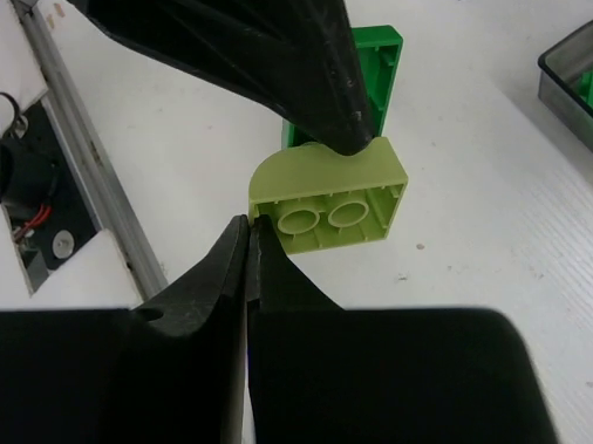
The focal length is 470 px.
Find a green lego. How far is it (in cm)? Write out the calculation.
Position in the image: (326, 198)
Edges: (249, 206), (407, 181)
Span in pixels = √((407 - 249)² + (206 - 181)²) = 160 px
Actual span ≈ 4.6 cm
Distance = focal length · actual span / span in pixels = 470 · 4.6 / 160 = 13.5 cm
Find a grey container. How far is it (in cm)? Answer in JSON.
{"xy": [586, 48], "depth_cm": 30.1}
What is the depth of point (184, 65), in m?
0.120
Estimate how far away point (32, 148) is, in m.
0.541
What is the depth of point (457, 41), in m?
0.360
